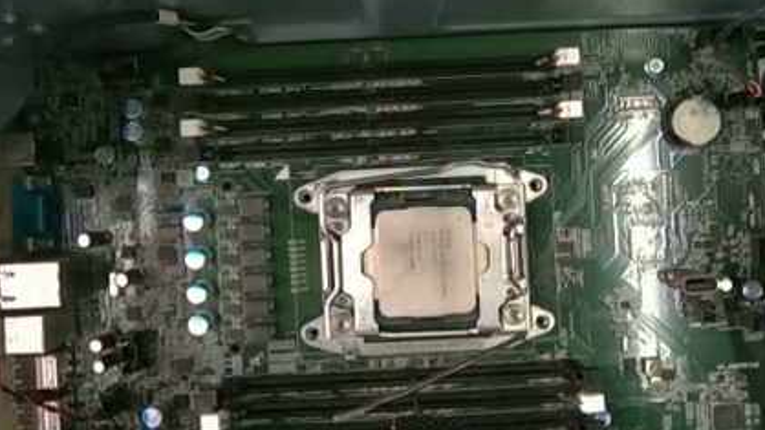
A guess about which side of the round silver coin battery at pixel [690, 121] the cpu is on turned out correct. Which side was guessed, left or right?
left

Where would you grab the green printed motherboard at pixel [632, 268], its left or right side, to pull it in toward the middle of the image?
left

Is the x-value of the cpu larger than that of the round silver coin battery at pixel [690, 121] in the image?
no

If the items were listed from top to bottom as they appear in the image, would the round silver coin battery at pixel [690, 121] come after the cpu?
no

